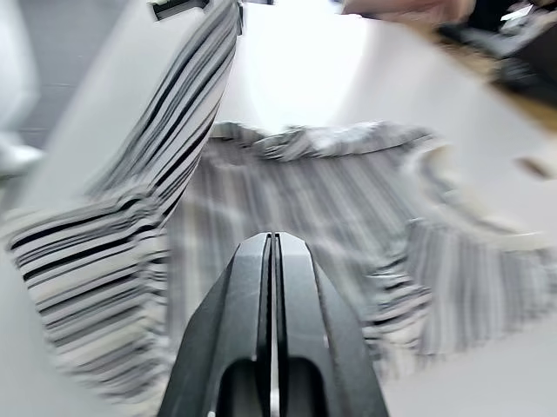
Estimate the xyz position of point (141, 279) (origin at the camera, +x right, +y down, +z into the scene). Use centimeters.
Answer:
(-8.2, 3.3, 16.1)

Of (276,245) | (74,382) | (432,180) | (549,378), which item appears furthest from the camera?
(432,180)

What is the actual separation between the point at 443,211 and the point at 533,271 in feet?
0.273

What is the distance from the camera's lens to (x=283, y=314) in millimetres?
62

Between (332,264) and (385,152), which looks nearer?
(332,264)

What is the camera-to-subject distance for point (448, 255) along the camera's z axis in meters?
0.215

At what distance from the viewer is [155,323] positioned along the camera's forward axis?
15.2cm

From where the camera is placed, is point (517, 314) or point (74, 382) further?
point (517, 314)

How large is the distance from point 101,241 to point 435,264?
235mm

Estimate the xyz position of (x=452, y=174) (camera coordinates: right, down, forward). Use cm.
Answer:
(20.3, -5.9, 30.5)

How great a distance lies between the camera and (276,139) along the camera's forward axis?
10.74 inches

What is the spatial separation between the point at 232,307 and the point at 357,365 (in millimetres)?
30

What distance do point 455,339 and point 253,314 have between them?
17.7 cm

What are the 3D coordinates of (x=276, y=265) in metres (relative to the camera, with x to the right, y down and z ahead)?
(0.000, 0.012, 0.077)

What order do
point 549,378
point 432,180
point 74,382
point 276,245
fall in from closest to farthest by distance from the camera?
1. point 276,245
2. point 74,382
3. point 549,378
4. point 432,180

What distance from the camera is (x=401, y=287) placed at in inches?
7.47

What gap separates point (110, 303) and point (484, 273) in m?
0.268

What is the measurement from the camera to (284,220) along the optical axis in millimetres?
225

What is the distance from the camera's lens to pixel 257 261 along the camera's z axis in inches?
3.04

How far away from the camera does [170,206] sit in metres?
0.196

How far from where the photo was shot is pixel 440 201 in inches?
10.58

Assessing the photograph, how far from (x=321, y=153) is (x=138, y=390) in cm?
25.1
